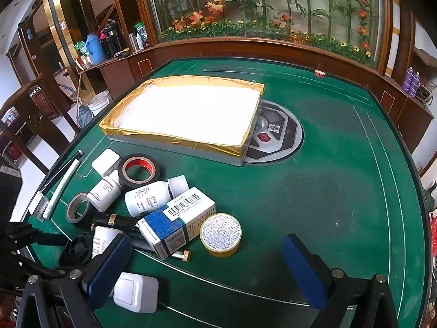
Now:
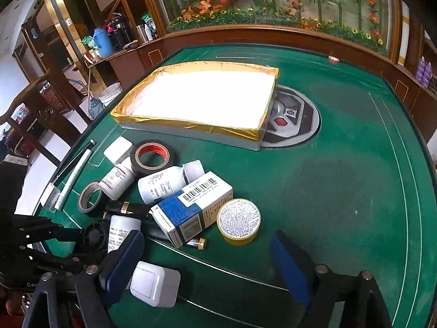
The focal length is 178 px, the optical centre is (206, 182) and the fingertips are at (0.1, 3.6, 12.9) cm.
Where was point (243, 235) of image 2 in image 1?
[225, 248]
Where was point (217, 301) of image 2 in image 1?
[204, 310]
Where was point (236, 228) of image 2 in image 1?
[218, 241]
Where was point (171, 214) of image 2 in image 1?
[157, 227]
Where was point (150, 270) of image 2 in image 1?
[130, 279]
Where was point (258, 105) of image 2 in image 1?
[241, 122]
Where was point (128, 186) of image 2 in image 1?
[115, 198]
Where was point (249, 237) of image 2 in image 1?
[230, 250]
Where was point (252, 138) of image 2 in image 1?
[234, 154]
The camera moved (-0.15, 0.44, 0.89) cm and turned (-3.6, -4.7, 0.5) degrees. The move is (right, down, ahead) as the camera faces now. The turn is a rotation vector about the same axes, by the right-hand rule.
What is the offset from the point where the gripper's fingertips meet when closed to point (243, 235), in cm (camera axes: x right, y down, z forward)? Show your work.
Same point in image 1: (225, 248)
Lens distortion: small
Without the rotation = (225, 248) rotated by (3.6, 4.7, -0.5) degrees = (240, 236)
Shift in x = 240 - 243 = -3 px, too small to triangulate
Depth ≈ 14.8 cm
Right of the camera ≈ 3.2 cm
Down from the camera ≈ 4.6 cm
Offset = (right, down, depth) - fingertips = (3.2, 4.6, 14.8) - (0.1, 3.6, 12.9) = (3.1, 1.0, 1.9) cm
Between the fingers? no
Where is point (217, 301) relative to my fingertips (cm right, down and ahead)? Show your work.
Same point in image 1: (204, 310)
Lens distortion: too large to triangulate
Depth ≈ 14.8 cm
Right of the camera ≈ 1.1 cm
Down from the camera ≈ 11.8 cm
Offset = (right, down, depth) - fingertips = (1.1, 11.8, 14.8) - (0.1, 3.6, 12.9) = (1.0, 8.2, 1.9) cm
Between the fingers? no
